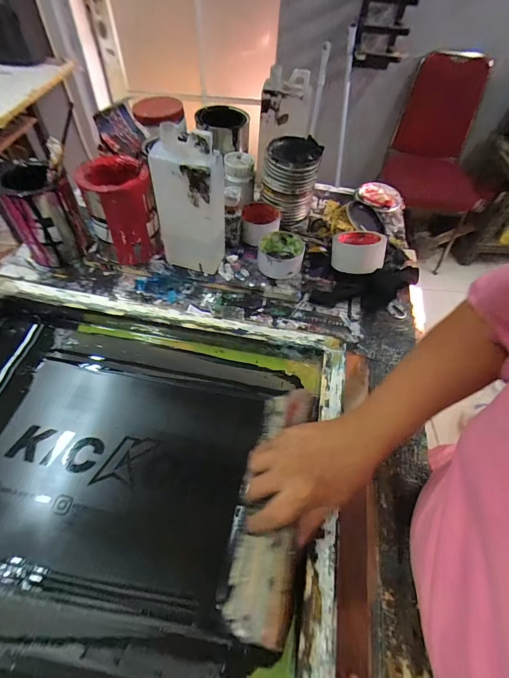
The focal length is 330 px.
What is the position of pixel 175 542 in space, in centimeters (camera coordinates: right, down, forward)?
(-8.9, 23.0, 37.8)

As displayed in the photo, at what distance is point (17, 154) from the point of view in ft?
5.078

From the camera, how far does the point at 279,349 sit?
509 millimetres

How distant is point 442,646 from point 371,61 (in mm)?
2158

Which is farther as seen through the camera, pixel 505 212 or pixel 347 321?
pixel 505 212

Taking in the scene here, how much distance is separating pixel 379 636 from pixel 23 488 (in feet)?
1.384

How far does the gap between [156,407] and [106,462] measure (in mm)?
89

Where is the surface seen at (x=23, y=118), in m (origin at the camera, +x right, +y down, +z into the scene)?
(-1.006, -0.961, 1.453)

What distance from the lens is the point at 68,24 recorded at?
59.02 inches

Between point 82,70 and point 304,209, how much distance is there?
1694mm

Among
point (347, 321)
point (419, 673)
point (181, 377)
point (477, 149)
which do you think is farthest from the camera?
point (477, 149)

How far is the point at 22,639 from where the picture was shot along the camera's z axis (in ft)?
1.025

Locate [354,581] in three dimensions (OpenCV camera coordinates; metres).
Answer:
(0.138, 0.334, 0.460)

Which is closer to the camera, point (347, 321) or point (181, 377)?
point (181, 377)

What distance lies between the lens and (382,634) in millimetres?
338

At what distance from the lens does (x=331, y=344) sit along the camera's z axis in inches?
19.33

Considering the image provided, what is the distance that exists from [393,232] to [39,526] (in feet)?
2.613

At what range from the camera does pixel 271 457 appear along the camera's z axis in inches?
13.62

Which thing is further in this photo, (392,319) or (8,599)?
(392,319)

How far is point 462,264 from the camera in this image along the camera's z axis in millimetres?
1991

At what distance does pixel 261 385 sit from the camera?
49.4 cm

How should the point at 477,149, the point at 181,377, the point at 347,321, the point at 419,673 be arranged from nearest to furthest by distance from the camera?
the point at 419,673, the point at 181,377, the point at 347,321, the point at 477,149

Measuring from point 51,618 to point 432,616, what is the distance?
36.7 cm
